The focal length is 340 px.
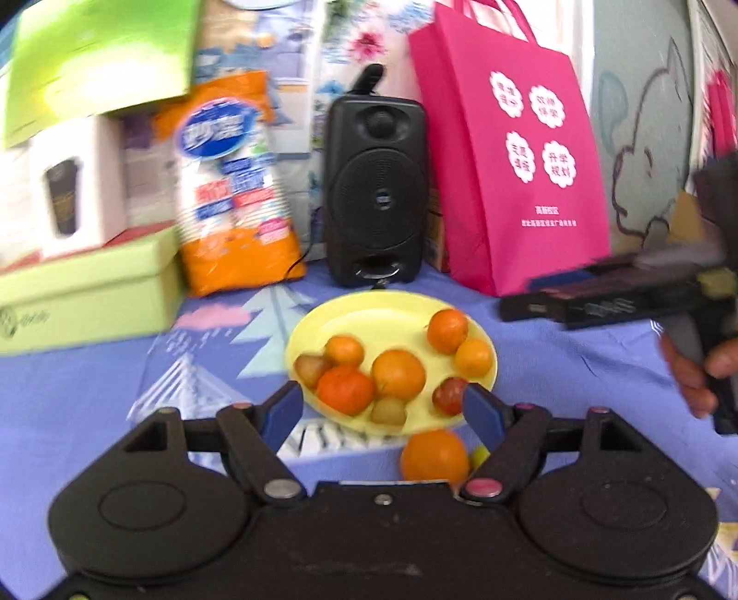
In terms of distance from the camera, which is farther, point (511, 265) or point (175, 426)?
point (511, 265)

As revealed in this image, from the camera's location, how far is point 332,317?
342mm

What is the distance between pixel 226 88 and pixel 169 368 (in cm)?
33.7

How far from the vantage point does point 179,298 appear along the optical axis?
34.9 cm

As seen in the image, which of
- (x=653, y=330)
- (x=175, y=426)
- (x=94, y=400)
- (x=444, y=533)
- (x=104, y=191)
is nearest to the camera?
(x=444, y=533)

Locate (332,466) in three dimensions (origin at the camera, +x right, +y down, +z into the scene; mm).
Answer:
(-32, 105, 204)

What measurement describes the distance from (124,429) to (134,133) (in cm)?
37.0

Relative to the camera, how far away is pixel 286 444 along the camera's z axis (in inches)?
8.42

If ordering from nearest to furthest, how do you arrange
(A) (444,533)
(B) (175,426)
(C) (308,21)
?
(A) (444,533), (B) (175,426), (C) (308,21)

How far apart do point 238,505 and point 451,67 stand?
0.45 m

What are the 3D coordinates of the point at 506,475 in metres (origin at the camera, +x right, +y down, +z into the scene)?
(0.026, 0.035, 0.061)

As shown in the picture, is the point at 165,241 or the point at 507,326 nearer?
the point at 165,241

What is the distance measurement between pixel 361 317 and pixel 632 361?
31.4 cm

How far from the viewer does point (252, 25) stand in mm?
322

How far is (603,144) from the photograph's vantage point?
0.64 m

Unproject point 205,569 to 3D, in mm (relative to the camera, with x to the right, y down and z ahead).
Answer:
(-27, 41, 36)

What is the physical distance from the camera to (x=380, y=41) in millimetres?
396

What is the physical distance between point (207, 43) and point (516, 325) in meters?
0.53

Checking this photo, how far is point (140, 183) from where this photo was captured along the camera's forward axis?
1.174 feet

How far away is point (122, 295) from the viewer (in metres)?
0.27

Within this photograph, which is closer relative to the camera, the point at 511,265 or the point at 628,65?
the point at 511,265

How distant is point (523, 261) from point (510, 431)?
370 millimetres

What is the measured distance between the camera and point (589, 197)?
46.0cm
